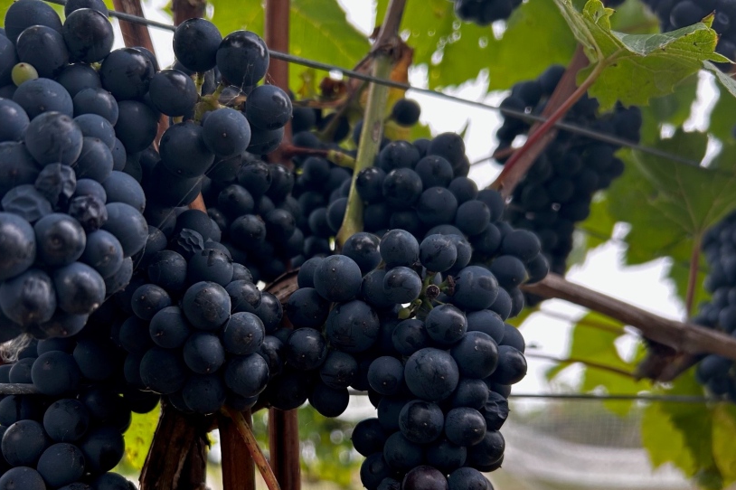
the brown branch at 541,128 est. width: 8 millimetres
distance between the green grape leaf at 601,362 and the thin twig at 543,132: 253 millimetres
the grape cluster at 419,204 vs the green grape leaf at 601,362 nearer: The grape cluster
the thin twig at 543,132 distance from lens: 385 millimetres
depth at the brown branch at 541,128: 382 millimetres
